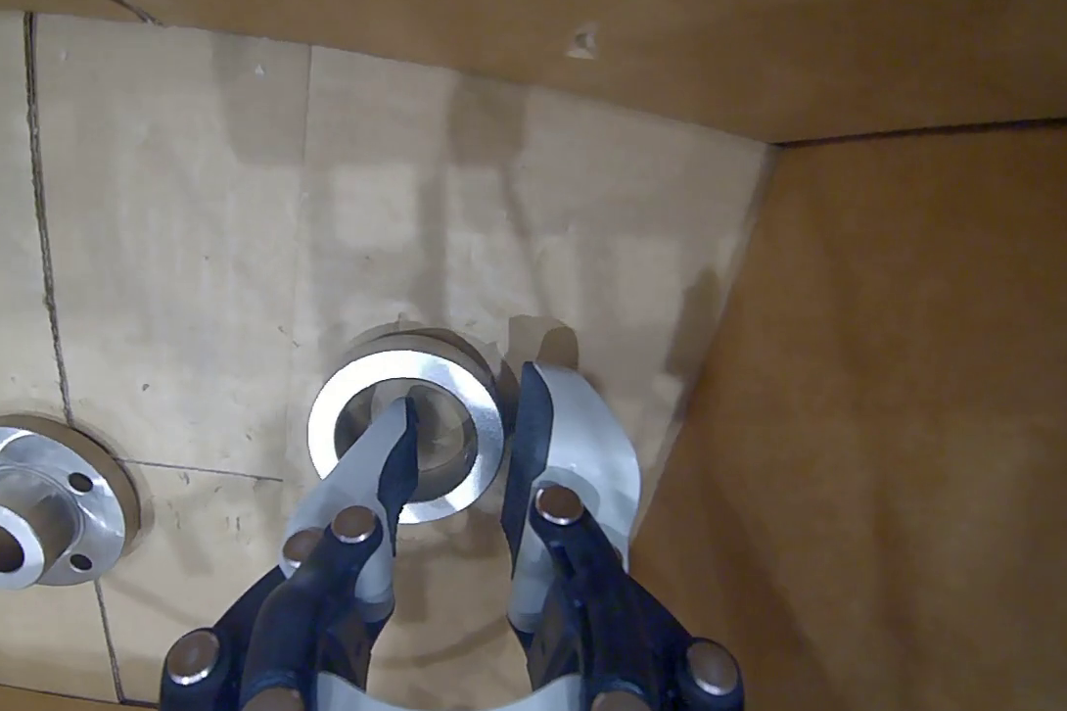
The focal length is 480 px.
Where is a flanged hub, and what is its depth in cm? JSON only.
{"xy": [32, 506], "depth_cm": 12.6}
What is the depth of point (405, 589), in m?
0.155
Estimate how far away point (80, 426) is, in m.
0.132
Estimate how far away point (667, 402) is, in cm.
13.5
